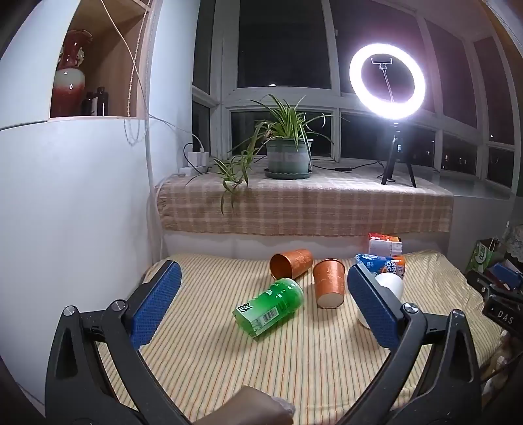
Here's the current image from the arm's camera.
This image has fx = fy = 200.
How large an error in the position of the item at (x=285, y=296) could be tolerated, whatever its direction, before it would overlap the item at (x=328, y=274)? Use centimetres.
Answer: 3.0 centimeters.
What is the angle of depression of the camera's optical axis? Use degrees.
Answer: 20 degrees.
